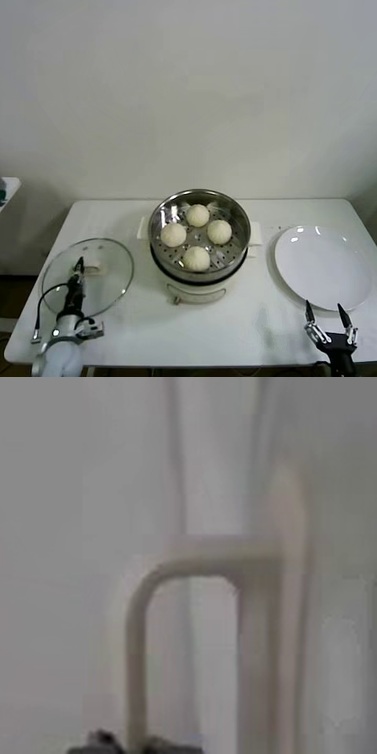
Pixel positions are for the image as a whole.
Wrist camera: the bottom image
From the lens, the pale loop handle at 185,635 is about 58.7 centimeters away.
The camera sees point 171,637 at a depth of 59.1 centimeters.
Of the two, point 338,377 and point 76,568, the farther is point 76,568.
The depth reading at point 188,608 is 58.2 centimeters.
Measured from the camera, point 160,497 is 55.8 centimeters away.
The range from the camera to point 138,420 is 54.2 centimeters.
